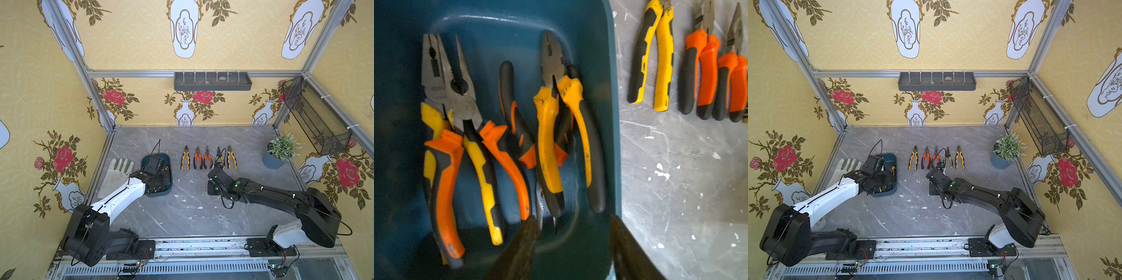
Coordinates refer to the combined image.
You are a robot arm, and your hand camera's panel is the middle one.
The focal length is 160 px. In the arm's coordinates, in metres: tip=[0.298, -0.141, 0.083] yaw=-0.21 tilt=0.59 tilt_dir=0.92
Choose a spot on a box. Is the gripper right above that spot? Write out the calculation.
Box: pixel (613, 121)
Where the gripper would land: (559, 202)
Error right in the picture ≈ 0.035 m
Error up in the picture ≈ 0.061 m
Picture right, in the arm's axes = (cos(yaw), sin(yaw)) = (cos(-0.21), sin(-0.21)) = (0.978, -0.208)
Picture up, in the arm's axes = (-sin(yaw), cos(yaw)) = (0.208, 0.978)
Move = error right · picture right + error up · picture up = 0.035 · (0.978, -0.208) + 0.061 · (0.208, 0.978) = (0.047, 0.052) m
Target = tip + move = (0.298, -0.141) + (0.047, 0.052) = (0.345, -0.089) m
Distance to move = √(0.047² + 0.052²) = 0.070 m
Lined up (within 0.02 m)? 0.070 ≥ 0.02, so no
